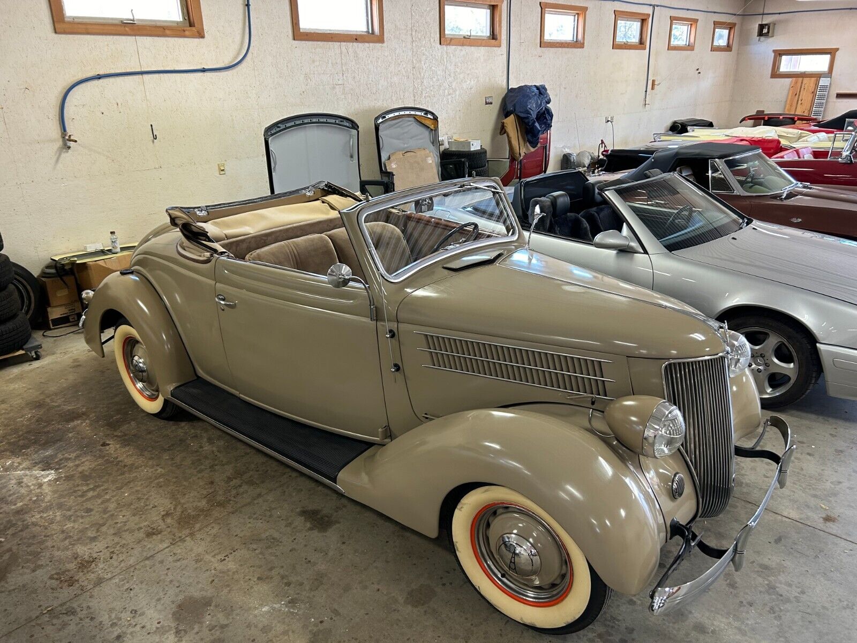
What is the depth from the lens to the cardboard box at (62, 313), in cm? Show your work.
Edge pixels: (47, 318), (82, 311)
Physical size parallel to the image plane: about 35.7 cm
Apparent size = sqrt((82 - 47)^2 + (318 - 311)^2) = 36 px
Focal length: about 600 px
Depth = focal length * physical size / apparent size = 600 * 35.7 / 36 = 595.0 cm
